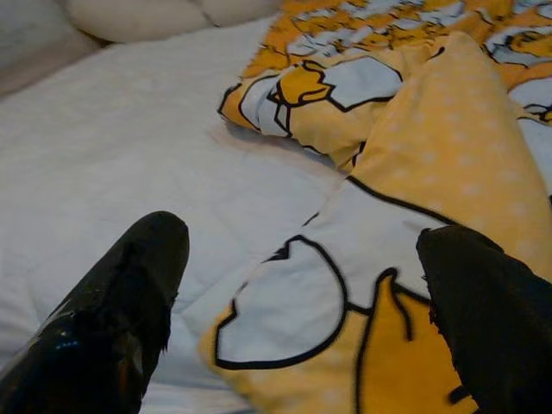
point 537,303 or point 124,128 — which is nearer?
point 537,303

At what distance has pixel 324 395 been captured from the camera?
217 millimetres

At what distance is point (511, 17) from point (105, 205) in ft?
2.501

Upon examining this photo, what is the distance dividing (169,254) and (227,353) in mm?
183

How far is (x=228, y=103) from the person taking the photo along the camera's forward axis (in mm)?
479

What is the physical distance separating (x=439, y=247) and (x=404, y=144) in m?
0.208

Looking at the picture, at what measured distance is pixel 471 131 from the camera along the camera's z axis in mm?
268

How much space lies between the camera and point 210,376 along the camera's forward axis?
10.22 inches

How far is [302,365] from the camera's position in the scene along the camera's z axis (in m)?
0.229

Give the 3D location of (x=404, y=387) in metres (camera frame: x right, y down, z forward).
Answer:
(0.073, 0.104, 0.198)

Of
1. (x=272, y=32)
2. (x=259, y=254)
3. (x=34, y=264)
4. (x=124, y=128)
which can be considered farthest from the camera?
(x=272, y=32)

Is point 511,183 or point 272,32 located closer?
point 511,183

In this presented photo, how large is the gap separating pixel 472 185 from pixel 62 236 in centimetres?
42.2

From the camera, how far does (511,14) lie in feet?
2.155

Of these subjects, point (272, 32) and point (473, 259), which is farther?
point (272, 32)

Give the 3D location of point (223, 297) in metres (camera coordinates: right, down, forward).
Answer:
(-0.041, 0.075, 0.280)

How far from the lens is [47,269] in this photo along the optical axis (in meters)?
0.375

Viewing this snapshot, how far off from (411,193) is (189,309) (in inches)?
7.90

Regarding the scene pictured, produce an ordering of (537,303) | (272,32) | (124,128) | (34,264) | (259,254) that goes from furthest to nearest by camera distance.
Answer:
(272,32), (124,128), (34,264), (259,254), (537,303)

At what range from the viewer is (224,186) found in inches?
16.06

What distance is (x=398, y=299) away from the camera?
222 mm

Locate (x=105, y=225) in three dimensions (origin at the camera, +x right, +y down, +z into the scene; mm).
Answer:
(-197, 25, 406)
